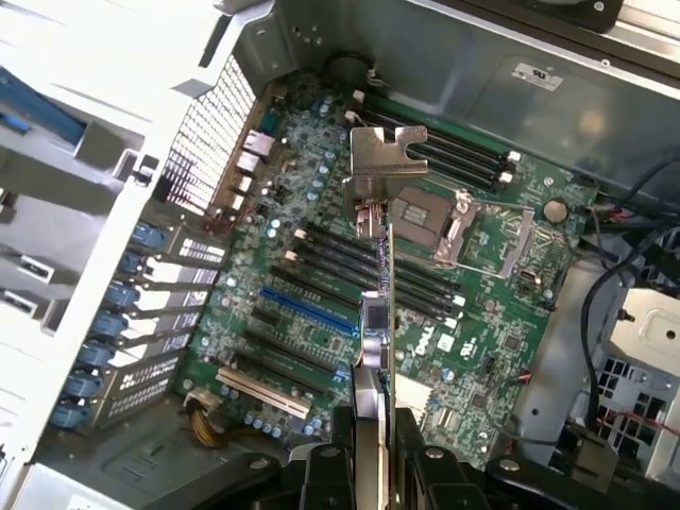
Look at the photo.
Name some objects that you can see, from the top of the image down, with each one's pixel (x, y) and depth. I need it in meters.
- black cable: [332, 58], 0.353 m
- black cable: [674, 157], 0.286 m
- green motherboard: [277, 338], 0.376 m

